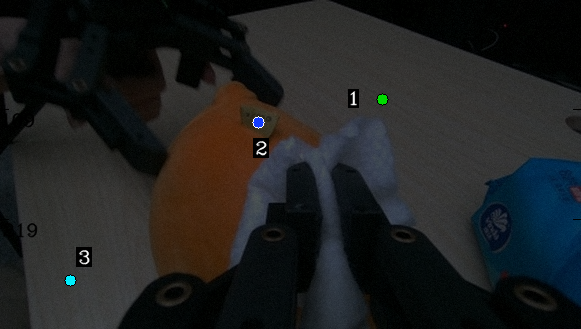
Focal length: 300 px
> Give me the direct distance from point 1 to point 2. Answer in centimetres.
27.4
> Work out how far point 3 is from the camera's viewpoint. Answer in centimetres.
19.1
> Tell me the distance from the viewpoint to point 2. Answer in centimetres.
13.1
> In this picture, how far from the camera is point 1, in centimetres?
36.5
